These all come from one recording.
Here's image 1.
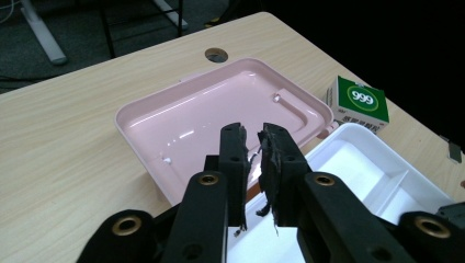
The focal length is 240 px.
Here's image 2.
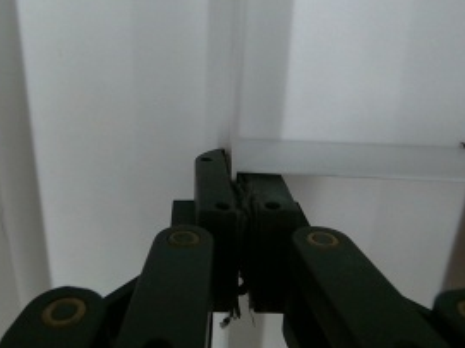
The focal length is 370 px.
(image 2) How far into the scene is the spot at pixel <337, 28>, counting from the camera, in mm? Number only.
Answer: 94
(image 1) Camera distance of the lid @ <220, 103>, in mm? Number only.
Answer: 309
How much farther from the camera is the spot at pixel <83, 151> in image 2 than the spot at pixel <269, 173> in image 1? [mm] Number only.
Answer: 25
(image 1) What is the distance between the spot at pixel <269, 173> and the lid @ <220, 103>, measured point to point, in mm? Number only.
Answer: 232
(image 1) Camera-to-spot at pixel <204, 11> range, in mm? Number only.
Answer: 1726
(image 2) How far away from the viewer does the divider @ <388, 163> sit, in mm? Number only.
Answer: 95
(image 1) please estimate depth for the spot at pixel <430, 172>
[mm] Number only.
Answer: 425
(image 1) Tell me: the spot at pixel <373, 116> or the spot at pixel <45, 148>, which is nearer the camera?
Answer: spot at pixel <45, 148>
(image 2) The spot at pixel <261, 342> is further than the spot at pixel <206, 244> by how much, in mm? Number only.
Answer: 56
